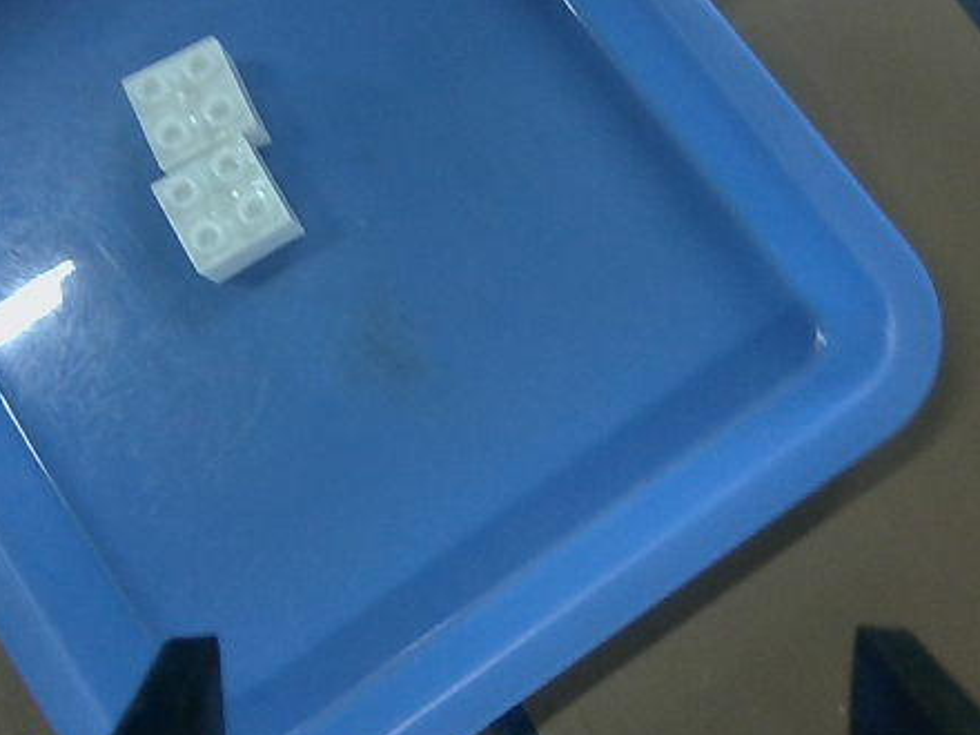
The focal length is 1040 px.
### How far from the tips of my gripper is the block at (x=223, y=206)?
The fingertips are 18.9 cm from the block at (x=223, y=206).

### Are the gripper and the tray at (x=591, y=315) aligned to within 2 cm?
No.

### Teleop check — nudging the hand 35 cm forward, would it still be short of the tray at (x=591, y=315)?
No.

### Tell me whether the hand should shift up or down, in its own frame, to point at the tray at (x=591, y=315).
To aim directly at the tray at (x=591, y=315), the end effector must shift, in its own frame, up.

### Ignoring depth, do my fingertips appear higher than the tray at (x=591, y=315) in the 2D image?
No.

